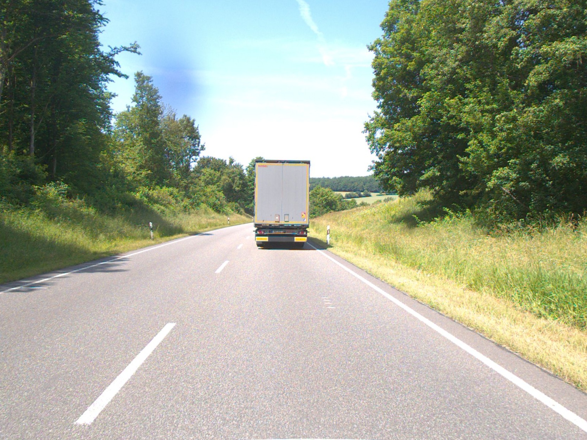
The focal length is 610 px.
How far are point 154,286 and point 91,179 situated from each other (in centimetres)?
4155

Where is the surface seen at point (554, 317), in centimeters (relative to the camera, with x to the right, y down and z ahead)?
(425, 151, 993)

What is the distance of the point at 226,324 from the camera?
876 centimetres

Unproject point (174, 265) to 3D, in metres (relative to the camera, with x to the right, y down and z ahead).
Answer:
(-3.63, 1.33, 18.46)

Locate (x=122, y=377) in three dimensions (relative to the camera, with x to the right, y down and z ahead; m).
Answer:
(-1.63, 1.43, 5.73)

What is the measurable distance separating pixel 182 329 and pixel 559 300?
606cm

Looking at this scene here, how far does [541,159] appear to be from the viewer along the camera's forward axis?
764 inches

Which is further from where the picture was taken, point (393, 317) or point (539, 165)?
point (539, 165)

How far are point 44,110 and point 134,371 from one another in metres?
48.4

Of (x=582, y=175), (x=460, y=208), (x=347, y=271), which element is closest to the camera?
(x=347, y=271)

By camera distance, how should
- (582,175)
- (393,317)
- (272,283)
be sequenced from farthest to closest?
(582,175)
(272,283)
(393,317)

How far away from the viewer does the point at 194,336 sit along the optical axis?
7.72 m

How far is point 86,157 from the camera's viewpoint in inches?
1934

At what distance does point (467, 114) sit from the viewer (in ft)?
73.8

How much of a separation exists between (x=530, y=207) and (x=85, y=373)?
17490mm

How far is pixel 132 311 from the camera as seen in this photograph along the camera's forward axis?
968cm

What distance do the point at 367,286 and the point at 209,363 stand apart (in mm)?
7640

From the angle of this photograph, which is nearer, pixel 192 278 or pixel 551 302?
pixel 551 302

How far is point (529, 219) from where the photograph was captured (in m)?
21.6

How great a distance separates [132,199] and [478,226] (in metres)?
38.7

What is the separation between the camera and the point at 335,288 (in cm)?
1315

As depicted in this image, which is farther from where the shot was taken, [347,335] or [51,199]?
[51,199]

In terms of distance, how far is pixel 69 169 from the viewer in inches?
2036
